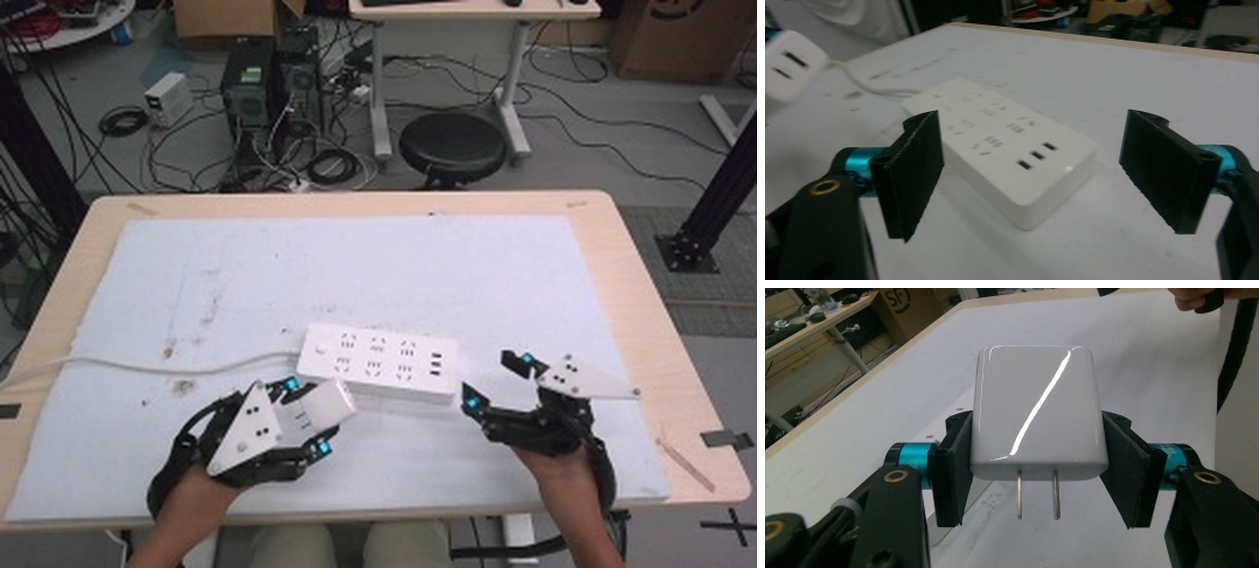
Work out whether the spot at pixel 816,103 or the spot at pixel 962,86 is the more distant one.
spot at pixel 816,103

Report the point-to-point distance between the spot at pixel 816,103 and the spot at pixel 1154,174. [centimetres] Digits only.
46.7

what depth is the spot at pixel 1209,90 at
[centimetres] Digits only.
29.3

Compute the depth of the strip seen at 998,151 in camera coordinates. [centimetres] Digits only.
20.7

